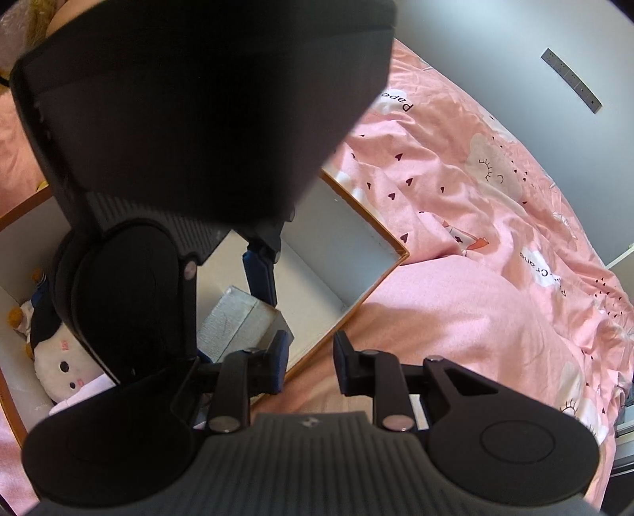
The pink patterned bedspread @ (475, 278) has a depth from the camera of twenty-nine centimetres.
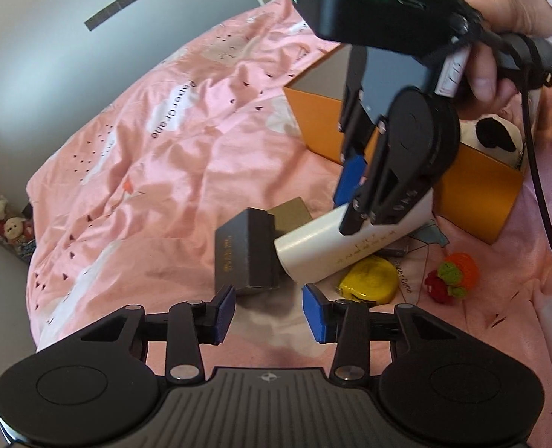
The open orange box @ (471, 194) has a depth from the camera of twenty-one centimetres.
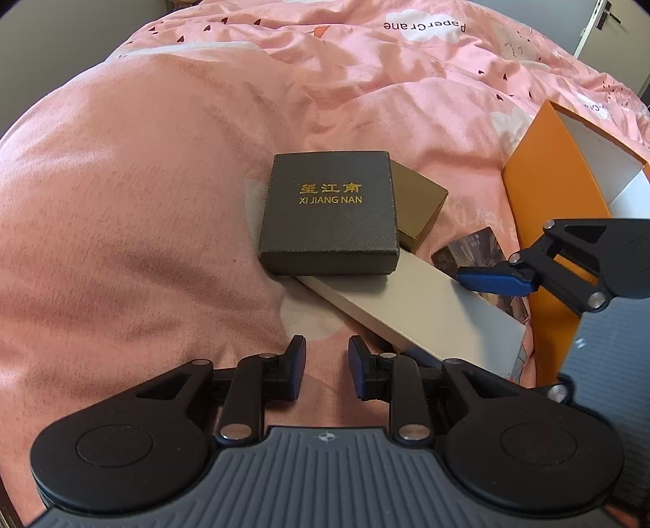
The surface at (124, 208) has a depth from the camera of nine centimetres.
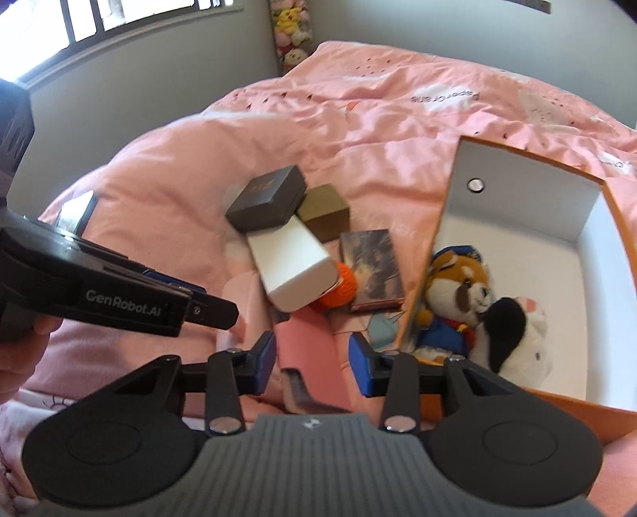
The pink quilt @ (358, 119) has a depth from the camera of forty-nine centimetres.
